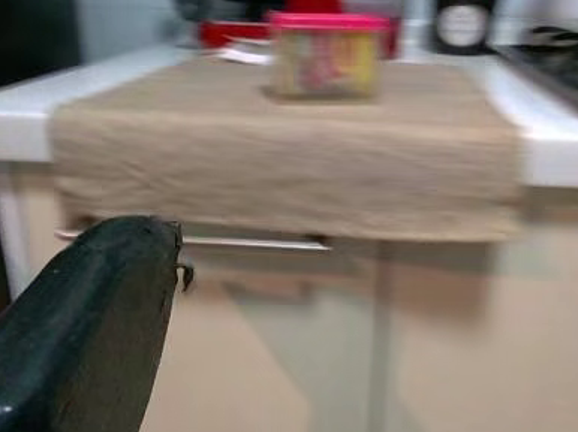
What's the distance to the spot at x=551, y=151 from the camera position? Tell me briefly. 378 millimetres from the camera.
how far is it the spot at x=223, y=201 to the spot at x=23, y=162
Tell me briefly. I get 150 millimetres.
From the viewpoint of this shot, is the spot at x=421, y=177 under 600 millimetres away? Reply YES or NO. YES
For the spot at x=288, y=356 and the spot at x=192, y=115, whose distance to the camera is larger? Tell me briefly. The spot at x=288, y=356 is deeper.
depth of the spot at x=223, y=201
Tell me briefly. The spot at x=223, y=201 sits about 416 millimetres away.
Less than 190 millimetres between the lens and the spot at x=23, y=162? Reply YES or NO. NO
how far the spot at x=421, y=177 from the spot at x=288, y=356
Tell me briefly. Somewhere around 188 millimetres.
